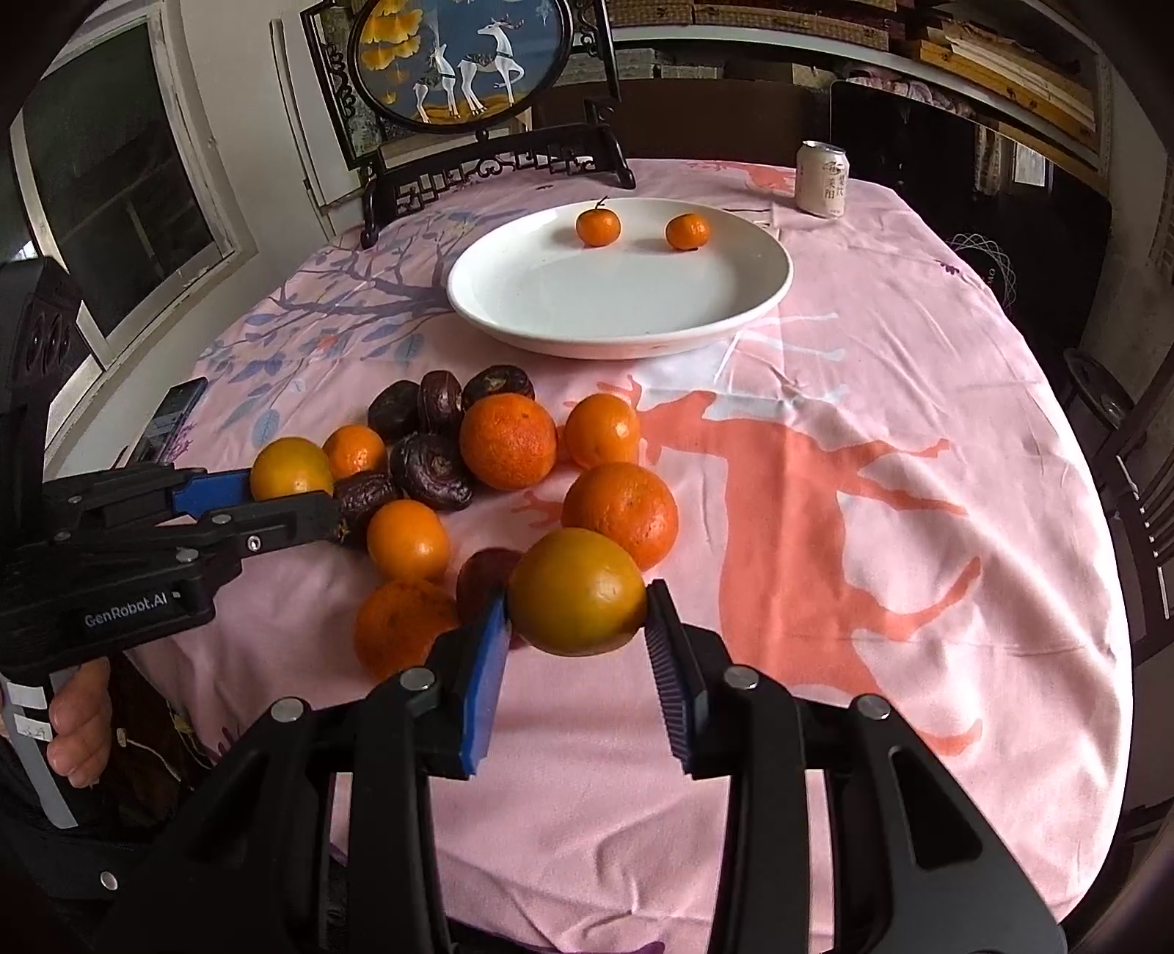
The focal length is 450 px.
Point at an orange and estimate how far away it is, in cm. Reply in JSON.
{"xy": [621, 501], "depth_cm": 16.3}
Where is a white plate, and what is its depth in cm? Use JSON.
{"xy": [527, 282], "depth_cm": 33.7}
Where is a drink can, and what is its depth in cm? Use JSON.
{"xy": [821, 166], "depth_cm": 36.3}
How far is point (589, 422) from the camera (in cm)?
20.1
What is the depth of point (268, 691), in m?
0.153
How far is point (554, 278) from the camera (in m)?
0.338
